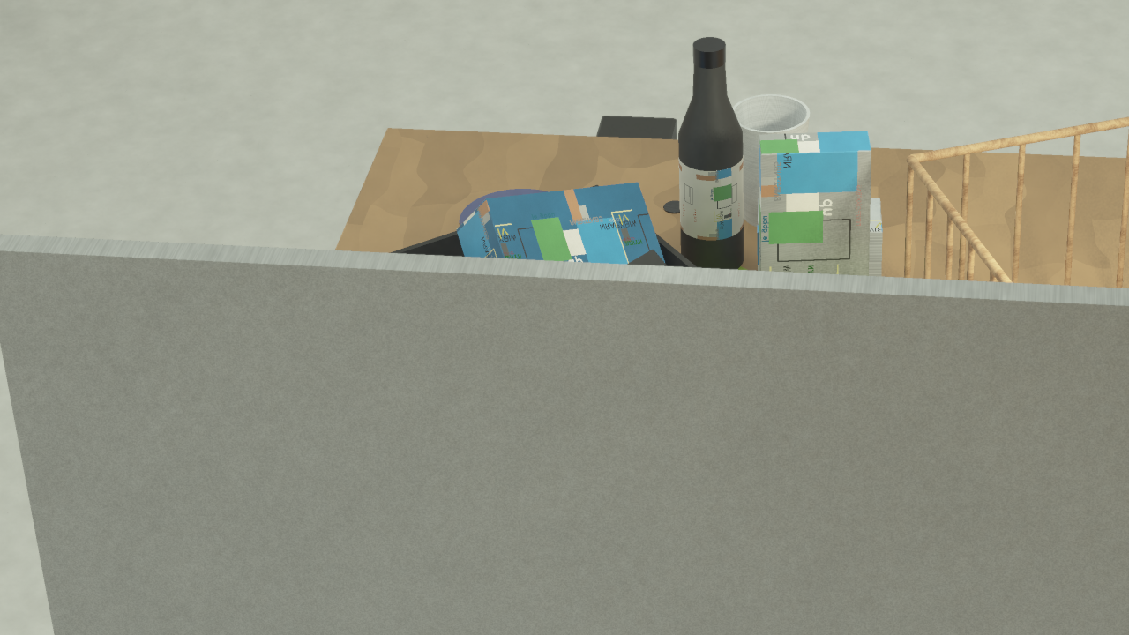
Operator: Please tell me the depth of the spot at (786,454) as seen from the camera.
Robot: 5.7 ft
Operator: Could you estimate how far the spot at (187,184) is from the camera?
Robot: 15.1 ft
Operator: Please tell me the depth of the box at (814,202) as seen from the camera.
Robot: 7.9 ft
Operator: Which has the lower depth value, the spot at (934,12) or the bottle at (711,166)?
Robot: The bottle at (711,166)
